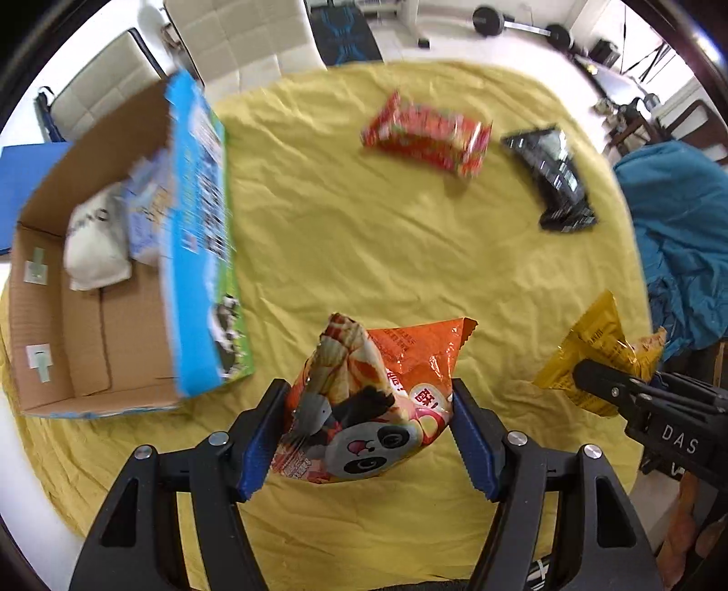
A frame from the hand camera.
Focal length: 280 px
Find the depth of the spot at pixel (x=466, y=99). I'd say 22.2cm.
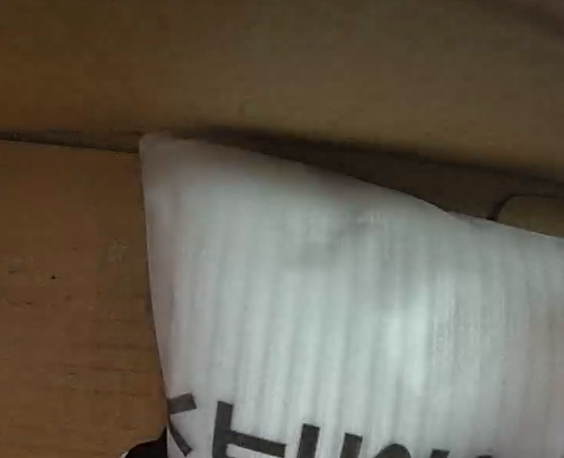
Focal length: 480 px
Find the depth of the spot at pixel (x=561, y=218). I'd say 13.3cm.
